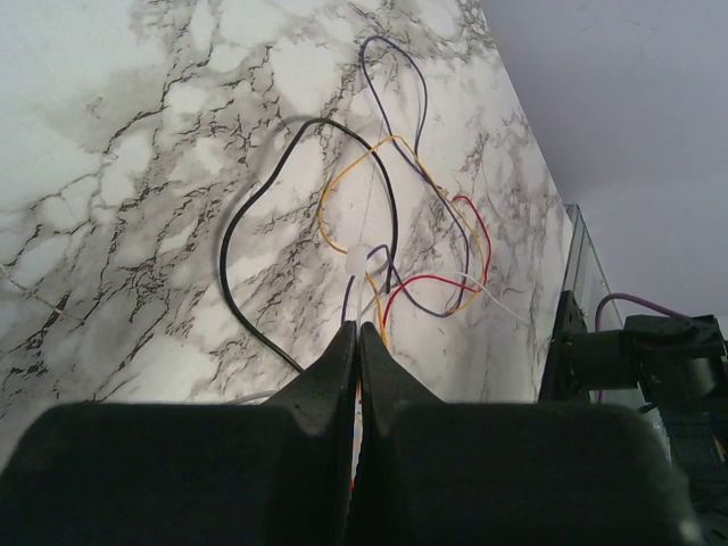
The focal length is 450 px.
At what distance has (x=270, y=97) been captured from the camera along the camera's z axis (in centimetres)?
23.6

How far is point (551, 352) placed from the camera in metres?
0.47

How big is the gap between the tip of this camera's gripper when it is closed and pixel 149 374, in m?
0.07

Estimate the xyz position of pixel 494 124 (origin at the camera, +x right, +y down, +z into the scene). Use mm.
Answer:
(144, -165, 488)

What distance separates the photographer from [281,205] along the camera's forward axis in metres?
0.23

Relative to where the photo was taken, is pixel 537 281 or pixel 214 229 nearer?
pixel 214 229

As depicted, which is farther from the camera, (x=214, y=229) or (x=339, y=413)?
(x=214, y=229)

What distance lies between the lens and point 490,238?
0.41m

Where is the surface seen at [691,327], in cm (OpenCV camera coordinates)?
(29.0, 4.7, 39.1)

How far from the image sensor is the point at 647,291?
0.74 m

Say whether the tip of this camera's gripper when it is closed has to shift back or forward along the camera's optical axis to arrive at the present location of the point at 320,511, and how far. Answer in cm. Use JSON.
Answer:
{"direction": "back", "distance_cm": 9.4}

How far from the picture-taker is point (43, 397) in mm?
135

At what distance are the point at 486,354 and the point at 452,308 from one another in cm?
5.7

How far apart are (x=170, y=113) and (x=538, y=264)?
16.64 inches

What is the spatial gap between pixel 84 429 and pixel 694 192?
2.564 feet

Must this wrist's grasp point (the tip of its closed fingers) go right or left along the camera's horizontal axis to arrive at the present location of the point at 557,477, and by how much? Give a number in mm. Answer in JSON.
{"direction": "right", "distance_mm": 20}

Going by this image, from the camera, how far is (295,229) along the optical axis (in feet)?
0.75

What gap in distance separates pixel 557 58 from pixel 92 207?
63.7 cm

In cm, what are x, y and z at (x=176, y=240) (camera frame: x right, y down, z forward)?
(-7.5, -1.4, 17.9)

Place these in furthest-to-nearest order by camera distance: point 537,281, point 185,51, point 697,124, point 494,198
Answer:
point 697,124
point 537,281
point 494,198
point 185,51

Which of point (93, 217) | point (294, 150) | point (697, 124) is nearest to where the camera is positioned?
point (93, 217)

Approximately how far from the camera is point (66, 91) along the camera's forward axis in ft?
0.52

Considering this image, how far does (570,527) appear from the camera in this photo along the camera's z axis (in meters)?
0.03

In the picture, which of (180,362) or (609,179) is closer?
(180,362)

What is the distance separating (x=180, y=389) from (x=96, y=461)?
0.487 ft

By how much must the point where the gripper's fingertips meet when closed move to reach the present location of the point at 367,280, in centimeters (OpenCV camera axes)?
(0.9, -1.4, 11.5)
